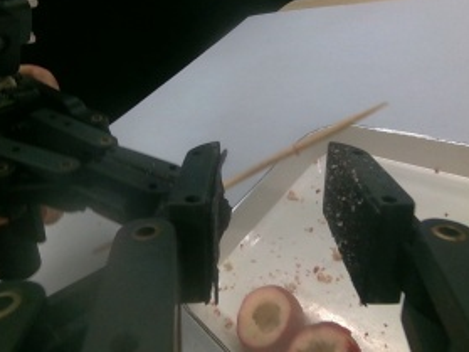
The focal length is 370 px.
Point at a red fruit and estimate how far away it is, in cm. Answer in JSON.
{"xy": [269, 314], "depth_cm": 15.9}
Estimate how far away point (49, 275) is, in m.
0.29
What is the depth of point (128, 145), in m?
0.42
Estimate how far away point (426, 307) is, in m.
0.07
